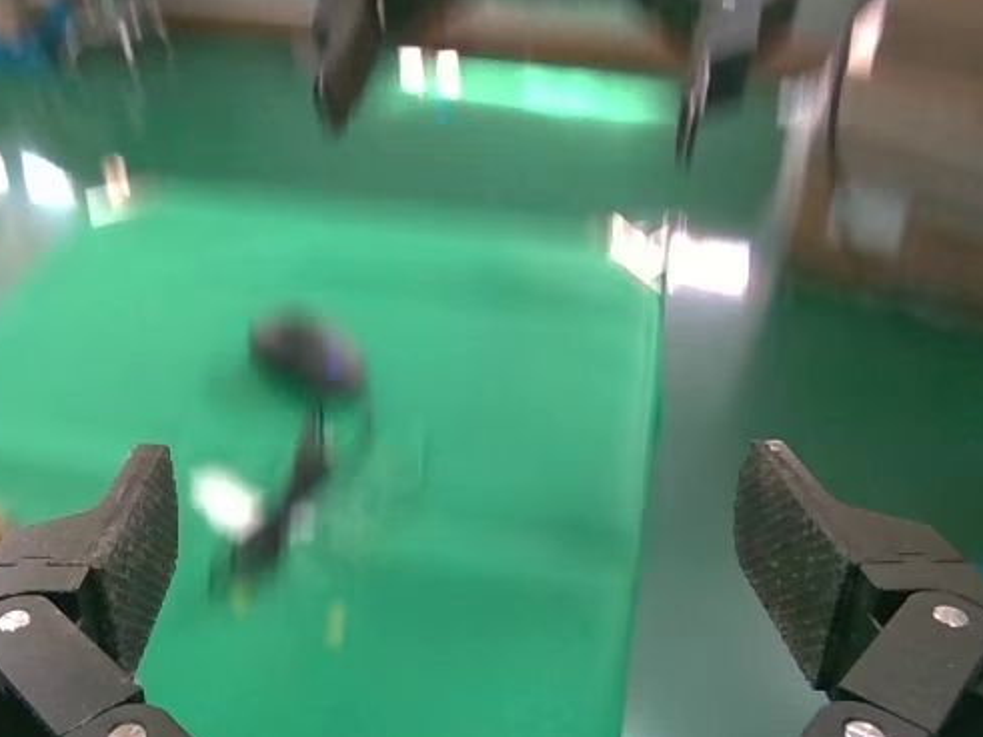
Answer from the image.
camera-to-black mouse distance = 65.1 centimetres
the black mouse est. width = 5.2 centimetres
